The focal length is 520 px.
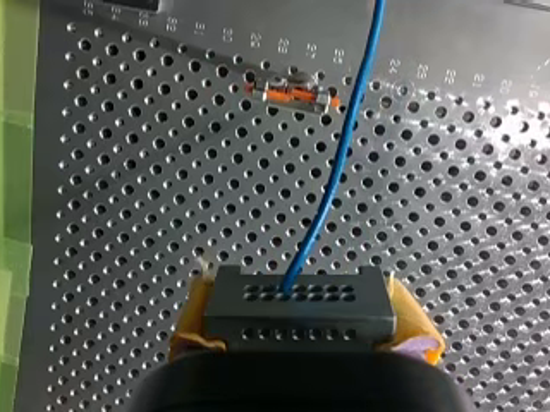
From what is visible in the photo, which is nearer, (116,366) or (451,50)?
(451,50)

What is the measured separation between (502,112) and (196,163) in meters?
0.228

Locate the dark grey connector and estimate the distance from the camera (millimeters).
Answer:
(299, 304), 114 millimeters

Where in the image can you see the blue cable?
[339, 163]

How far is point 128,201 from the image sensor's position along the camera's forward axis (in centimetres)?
40.8

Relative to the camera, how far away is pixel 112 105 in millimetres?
395

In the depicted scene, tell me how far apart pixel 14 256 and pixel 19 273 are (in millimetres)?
15

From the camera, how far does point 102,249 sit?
1.376ft

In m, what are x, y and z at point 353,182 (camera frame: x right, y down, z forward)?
(0.059, -0.018, 0.390)

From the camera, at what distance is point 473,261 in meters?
0.398

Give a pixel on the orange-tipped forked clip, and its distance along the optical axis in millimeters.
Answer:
(293, 95), 223 millimeters

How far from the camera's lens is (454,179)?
0.384 metres

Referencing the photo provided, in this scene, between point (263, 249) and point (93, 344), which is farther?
point (93, 344)

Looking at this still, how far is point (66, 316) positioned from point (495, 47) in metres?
0.395

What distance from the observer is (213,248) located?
1.351ft

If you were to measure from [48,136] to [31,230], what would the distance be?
79mm

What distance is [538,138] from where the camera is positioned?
1.219ft

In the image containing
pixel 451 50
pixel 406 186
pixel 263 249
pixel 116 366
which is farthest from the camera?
pixel 116 366

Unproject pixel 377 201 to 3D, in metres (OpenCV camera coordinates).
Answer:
(0.078, -0.003, 0.393)

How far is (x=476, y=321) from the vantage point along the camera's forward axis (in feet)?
1.347
